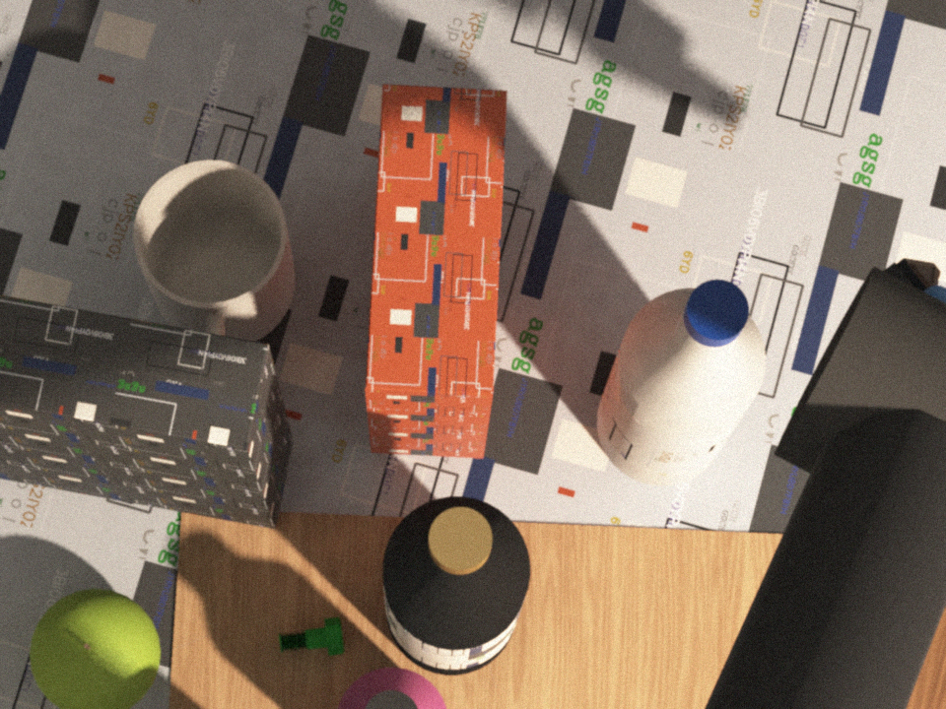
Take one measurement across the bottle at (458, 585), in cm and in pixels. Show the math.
True size ≈ 7.4 cm
Endpoints: (383, 585), (528, 585)
Size in pixels = 528 - 383 = 145 px
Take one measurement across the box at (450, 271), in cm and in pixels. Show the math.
True size ≈ 6.6 cm
Endpoints: (372, 268), (498, 274)
Size in pixels = √((498 - 372)² + (274 - 268)²) = 126 px
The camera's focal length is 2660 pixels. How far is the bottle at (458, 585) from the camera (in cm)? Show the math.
Depth = focal length × true size / size in pixels = 2660 × 7.4 / 145 = 135.8 cm
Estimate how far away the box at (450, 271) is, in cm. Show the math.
Depth = focal length × true size / size in pixels = 2660 × 6.6 / 126 = 139.3 cm
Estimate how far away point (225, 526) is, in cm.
155.3
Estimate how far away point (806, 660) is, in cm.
100.5
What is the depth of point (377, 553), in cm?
155.2
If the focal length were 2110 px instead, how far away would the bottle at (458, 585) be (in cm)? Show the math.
Depth = focal length × true size / size in pixels = 2110 × 7.4 / 145 = 107.7 cm
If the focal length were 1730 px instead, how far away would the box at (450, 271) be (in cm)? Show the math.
Depth = focal length × true size / size in pixels = 1730 × 6.6 / 126 = 90.6 cm
